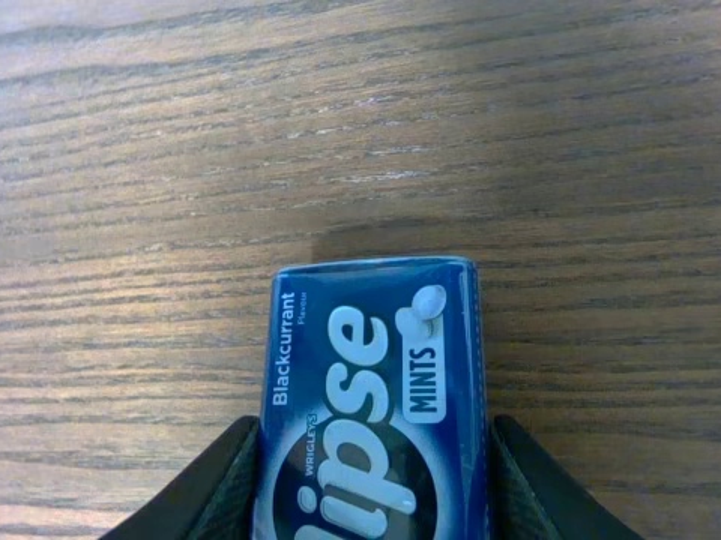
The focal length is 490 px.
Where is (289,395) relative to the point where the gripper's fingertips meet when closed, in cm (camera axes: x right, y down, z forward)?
(-1.3, -1.2, -1.2)

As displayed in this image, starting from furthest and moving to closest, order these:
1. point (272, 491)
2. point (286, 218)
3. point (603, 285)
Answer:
point (286, 218), point (603, 285), point (272, 491)

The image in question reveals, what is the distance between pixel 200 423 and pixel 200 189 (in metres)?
0.059

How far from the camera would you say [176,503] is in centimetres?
6.2

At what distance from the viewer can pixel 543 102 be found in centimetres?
10.9

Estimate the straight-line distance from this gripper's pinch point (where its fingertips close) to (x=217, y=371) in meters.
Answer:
0.044

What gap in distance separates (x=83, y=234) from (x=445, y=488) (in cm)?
11.6

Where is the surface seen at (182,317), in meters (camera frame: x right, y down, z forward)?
(-0.045, 0.012, 0.123)

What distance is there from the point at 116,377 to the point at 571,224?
116mm

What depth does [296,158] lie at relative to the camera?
12.2 centimetres

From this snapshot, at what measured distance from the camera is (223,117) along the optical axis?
5.08 inches

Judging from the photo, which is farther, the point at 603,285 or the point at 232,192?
the point at 232,192

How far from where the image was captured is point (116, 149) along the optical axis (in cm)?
13.6

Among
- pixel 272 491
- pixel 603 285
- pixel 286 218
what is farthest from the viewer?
pixel 286 218

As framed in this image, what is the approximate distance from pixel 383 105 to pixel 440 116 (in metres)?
0.014

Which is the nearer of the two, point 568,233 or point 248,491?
point 248,491

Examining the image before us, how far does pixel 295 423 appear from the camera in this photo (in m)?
0.082

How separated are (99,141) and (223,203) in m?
0.045

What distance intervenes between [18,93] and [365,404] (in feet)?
0.478

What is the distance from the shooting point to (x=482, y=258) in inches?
4.22

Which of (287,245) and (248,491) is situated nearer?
(248,491)

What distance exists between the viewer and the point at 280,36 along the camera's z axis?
0.129 m

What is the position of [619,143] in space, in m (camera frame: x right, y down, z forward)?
(0.056, -0.027, 0.104)

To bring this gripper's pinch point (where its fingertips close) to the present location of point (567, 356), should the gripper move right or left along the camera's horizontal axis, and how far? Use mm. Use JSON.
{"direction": "right", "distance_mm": 42}

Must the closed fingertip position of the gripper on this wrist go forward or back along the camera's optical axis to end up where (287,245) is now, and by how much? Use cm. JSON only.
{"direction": "forward", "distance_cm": 2.4}

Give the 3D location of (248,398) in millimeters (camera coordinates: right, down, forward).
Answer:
(-26, 30, 116)

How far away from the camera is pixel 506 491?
0.075 metres
